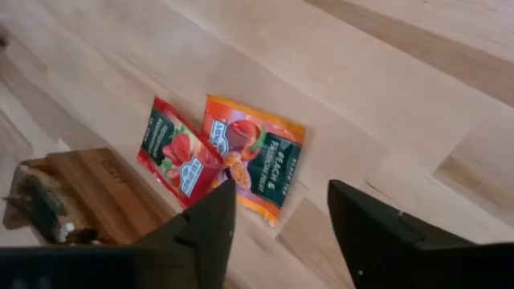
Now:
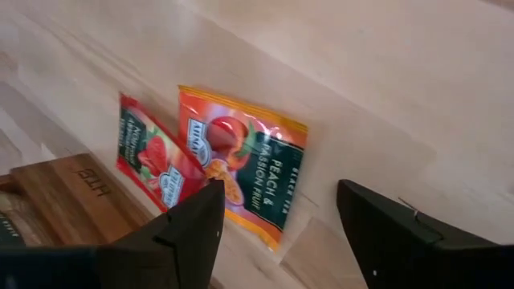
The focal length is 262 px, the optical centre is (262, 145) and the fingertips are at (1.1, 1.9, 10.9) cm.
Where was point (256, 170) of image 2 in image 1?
[265, 160]
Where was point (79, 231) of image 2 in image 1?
[106, 208]
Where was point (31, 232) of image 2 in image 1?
[68, 204]
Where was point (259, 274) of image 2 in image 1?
[258, 247]
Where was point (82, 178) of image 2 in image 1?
[105, 167]
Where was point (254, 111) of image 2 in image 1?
[266, 117]
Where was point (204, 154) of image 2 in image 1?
[223, 148]
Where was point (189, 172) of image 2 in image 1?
[209, 162]
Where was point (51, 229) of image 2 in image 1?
[83, 204]
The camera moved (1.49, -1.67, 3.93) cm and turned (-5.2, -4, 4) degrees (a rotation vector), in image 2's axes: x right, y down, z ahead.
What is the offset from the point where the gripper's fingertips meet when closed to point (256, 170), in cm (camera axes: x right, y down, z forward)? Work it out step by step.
In image 1: (265, 160)
Lens distortion: small
Without the rotation = (265, 160) rotated by (5.2, 4, -4) degrees = (284, 135)
Shift in y = 135 − 170 = -35 px
Pixels from centre = 135 − 145 = -10 px
Depth = (focal length × move down − pixels from centre × move ahead) / shift = (262 × (-1.67) − (-10) × 3.93) / (-35) = (-437.54 − (-39.3)) / (-35) = -398.24 / (-35) = 11.4 cm
Right of the camera = (x − centre x) × depth / focal length = (256 − 262) × 11.4 / 262 = -0.3 cm
Down from the camera = (y − centre y) × depth / focal length = (170 − 145) × 11.4 / 262 = 1.1 cm
From the fingertips = (right, down, depth) − fingertips = (-0.3, 1.1, 11.4) − (1.1, 1.9, 10.9) = (-1.4, -0.8, 0.5) cm
Between the fingers? maybe
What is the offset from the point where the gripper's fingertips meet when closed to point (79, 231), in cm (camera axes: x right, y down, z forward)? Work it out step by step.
In image 1: (106, 208)
Lens distortion: small
Without the rotation = (106, 208) rotated by (5.2, 4, -4) degrees = (136, 191)
Shift in x = 136 − 79 = 57 px
Pixels from centre = 136 − 262 = -126 px
Depth = (focal length × move right − pixels from centre × move ahead) / shift = (262 × 1.49 − (-126) × 3.93) / 57 = (390.38 − (-495.18)) / 57 = 885.56 / 57 = 15.5 cm
Right of the camera ≈ -11.0 cm
Down from the camera ≈ 5.2 cm
From the fingertips = (right, down, depth) − fingertips = (-11.0, 5.2, 15.5) − (1.1, 1.9, 10.9) = (-12.1, 3.3, 4.6) cm
Between the fingers? no
